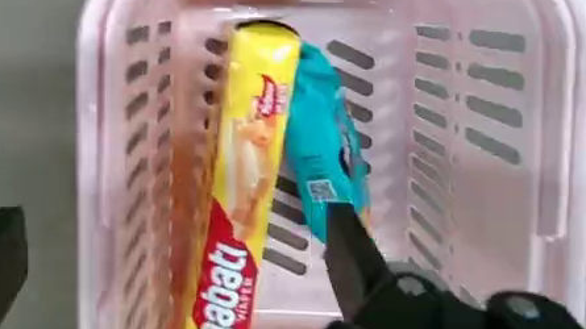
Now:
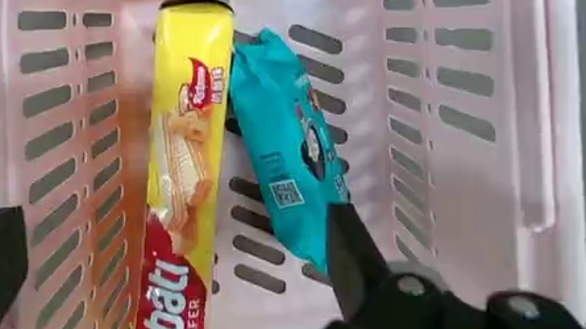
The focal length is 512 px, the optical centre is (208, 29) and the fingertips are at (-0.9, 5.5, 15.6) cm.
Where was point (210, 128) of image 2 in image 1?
[274, 135]
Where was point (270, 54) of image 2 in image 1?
[314, 67]
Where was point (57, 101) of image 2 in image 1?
[141, 105]
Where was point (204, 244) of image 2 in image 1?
[260, 231]
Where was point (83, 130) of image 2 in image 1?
[153, 130]
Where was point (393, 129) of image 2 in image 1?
[415, 140]
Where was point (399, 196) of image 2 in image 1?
[416, 198]
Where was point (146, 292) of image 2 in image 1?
[206, 270]
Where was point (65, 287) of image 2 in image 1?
[137, 264]
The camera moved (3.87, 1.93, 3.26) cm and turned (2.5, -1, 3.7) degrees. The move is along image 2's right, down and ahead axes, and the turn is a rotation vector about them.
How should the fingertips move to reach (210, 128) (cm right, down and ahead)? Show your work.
Same point in image 1: (274, 135)
Lens distortion: small
With the camera's turn undone = (274, 135) rotated by (-2.5, 1, -3.7) degrees = (291, 154)
Disparity in x = 291 - 210 = 81 px
Pixels from centre = 291 - 208 = 83 px
Depth = (focal length * move right - pixels from centre * move ahead) / disparity = (512 * 3.87 - 83 * 3.26) / 81 = (1981.44 - 270.58) / 81 = 1710.86 / 81 = 21.1 cm
Right of the camera = (x - centre x) * depth / focal length = (210 - 208) * 21.1 / 512 = 0.1 cm
Down from the camera = (y - centre y) * depth / focal length = (128 - 29) * 21.1 / 512 = 4.1 cm
Offset = (right, down, depth) - fingertips = (0.1, 4.1, 21.1) - (-0.9, 5.5, 15.6) = (1.0, -1.4, 5.5) cm
Between the fingers? no
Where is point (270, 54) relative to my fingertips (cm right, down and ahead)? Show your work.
Same point in image 1: (314, 67)
Lens distortion: small
With the camera's turn undone = (314, 67) rotated by (-2.5, 1, -3.7) degrees = (327, 82)
Disparity in x = 327 - 270 = 57 px
Pixels from centre = 327 - 208 = 119 px
Depth = (focal length * move right - pixels from centre * move ahead) / disparity = (512 * 3.87 - 119 * 3.26) / 57 = (1981.44 - 387.94) / 57 = 1593.5 / 57 = 28.0 cm
Right of the camera = (x - centre x) * depth / focal length = (270 - 208) * 28.0 / 512 = 3.4 cm
Down from the camera = (y - centre y) * depth / focal length = (54 - 29) * 28.0 / 512 = 1.4 cm
Offset = (right, down, depth) - fingertips = (3.4, 1.4, 28.0) - (-0.9, 5.5, 15.6) = (4.3, -4.1, 12.4) cm
Between the fingers? no
